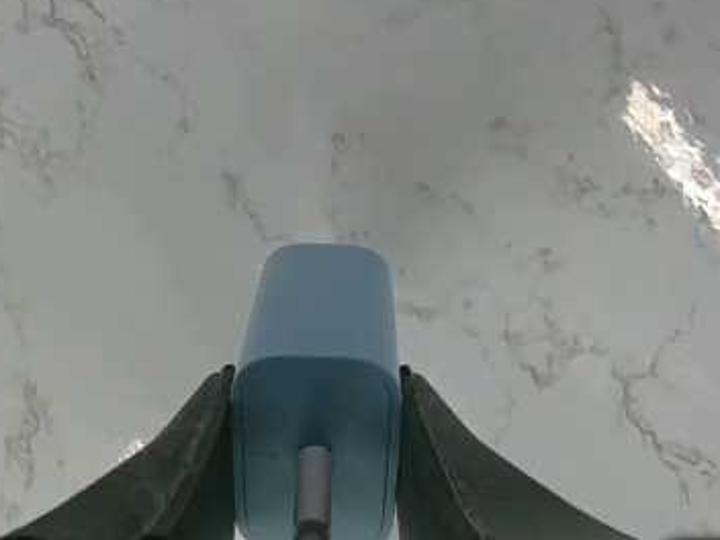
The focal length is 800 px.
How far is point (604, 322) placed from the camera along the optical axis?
0.198 meters

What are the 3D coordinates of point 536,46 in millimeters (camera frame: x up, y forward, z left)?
(51, 184, -40)

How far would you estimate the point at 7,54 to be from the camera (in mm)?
214

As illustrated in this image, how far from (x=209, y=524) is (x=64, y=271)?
0.166 m

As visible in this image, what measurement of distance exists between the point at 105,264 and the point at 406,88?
9.9 cm

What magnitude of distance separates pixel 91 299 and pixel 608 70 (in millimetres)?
152

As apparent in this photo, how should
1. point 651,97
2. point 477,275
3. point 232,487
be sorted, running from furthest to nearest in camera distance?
point 477,275, point 651,97, point 232,487

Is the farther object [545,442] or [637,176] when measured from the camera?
[545,442]

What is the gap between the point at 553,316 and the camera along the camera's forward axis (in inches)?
7.91

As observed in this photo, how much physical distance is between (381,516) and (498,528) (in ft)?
0.189

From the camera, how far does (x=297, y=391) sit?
0.126m

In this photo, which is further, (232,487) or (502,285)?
(502,285)

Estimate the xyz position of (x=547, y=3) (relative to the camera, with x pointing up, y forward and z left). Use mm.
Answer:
(60, 181, -42)

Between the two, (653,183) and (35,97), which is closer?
(653,183)

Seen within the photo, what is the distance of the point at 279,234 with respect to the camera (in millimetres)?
211

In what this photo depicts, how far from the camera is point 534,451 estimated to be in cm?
21.2

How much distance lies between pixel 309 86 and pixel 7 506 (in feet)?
0.572

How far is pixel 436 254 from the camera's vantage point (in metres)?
0.203

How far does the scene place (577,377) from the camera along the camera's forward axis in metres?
0.204

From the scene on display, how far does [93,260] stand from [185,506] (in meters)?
0.154

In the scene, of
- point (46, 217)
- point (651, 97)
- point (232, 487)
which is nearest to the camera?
point (232, 487)

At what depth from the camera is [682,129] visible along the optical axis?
0.182m

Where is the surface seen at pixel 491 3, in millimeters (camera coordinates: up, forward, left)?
(61, 184, -30)
